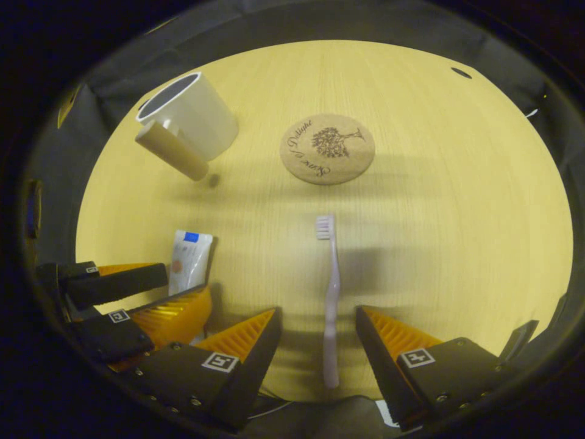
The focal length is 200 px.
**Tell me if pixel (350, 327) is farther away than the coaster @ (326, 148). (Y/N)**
N

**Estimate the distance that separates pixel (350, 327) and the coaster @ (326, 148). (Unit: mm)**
~169 millimeters

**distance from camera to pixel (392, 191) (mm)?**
~145 millimeters

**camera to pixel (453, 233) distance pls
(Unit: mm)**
~124 millimeters

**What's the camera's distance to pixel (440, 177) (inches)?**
~5.4 inches

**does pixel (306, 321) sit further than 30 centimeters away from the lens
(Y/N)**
N

